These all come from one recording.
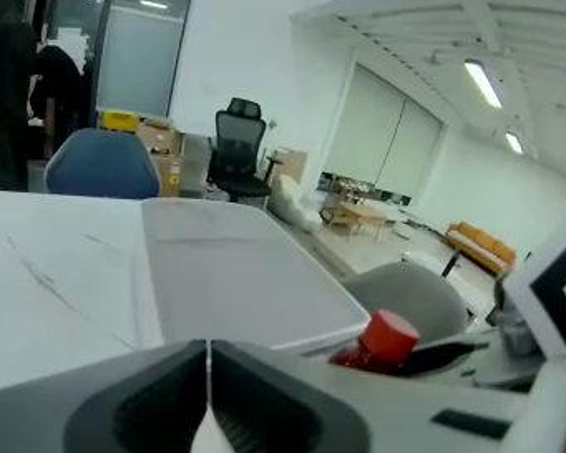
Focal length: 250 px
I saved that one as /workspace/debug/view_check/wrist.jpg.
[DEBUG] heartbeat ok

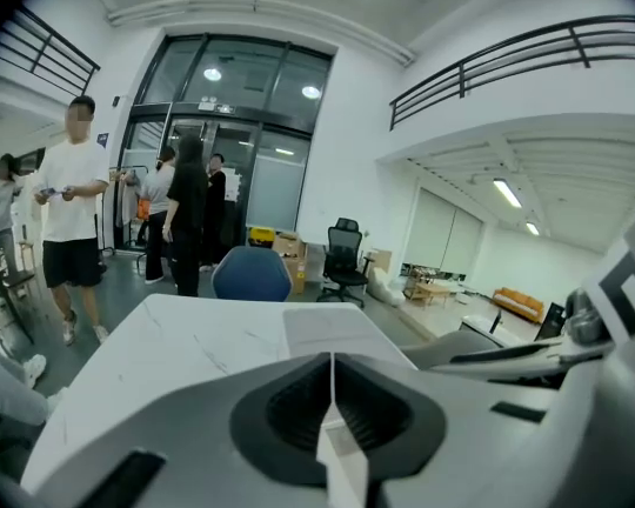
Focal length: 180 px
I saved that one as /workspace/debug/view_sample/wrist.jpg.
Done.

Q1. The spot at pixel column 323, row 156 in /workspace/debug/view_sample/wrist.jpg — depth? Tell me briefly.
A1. Roughly 2.81 meters from the viewpoint.

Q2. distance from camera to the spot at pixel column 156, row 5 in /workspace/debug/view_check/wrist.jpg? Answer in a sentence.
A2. The camera is 1.96 meters from the spot at pixel column 156, row 5 in /workspace/debug/view_check/wrist.jpg.

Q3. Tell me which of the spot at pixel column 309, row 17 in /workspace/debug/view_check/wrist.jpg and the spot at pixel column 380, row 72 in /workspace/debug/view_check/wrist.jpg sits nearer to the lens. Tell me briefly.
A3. The spot at pixel column 309, row 17 in /workspace/debug/view_check/wrist.jpg, I think.

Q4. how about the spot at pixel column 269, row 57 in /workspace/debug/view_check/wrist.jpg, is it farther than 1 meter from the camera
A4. yes

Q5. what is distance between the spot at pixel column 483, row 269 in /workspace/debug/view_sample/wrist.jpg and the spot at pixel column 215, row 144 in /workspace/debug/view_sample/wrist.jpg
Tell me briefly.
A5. approx 8.02 meters

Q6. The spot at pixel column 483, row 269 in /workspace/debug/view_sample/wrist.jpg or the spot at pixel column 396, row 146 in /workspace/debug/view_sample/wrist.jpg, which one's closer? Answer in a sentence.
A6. That would be the spot at pixel column 396, row 146 in /workspace/debug/view_sample/wrist.jpg.

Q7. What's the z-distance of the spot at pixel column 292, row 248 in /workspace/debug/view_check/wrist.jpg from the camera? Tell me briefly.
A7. About 0.33 meters.

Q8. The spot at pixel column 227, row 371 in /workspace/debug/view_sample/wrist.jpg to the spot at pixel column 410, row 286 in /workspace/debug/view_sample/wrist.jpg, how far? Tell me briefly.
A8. Around 4.19 meters, point to point.

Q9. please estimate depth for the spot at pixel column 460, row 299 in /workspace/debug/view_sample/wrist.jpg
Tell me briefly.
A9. Roughly 3.89 meters from the viewpoint.

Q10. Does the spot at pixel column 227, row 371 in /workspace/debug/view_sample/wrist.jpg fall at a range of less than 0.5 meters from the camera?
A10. yes

